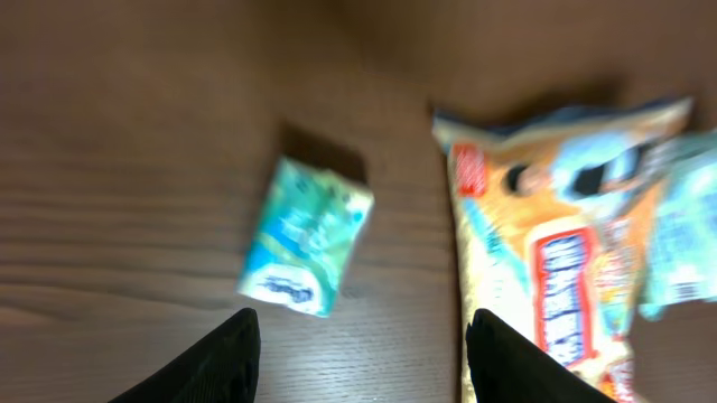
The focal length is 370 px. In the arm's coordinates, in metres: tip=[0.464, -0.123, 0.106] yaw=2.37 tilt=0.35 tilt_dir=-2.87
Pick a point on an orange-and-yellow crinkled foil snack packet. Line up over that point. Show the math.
Orange-and-yellow crinkled foil snack packet: pixel (556, 179)
Going straight down, the gripper lands at: (326, 239)
Error right in the image ≈ 0.116 m
Error up in the image ≈ 0.032 m
Image right, in the arm's axes = (cos(yaw), sin(yaw)) = (cos(2.37), sin(2.37)) = (-0.717, 0.697)
Image up, in the arm's axes = (-sin(yaw), cos(yaw)) = (-0.697, -0.717)
Move = error right × image right + error up × image up = 0.116 × (-0.717, 0.697) + 0.032 × (-0.697, -0.717) = (-0.105, 0.058) m
New position = tip + move = (0.464, -0.123) + (-0.105, 0.058) = (0.359, -0.065) m
Distance to move = √((-0.105)² + 0.058²) = 0.120 m
Already lined up (within 0.02 m)? 0.120 ≥ 0.02, so no
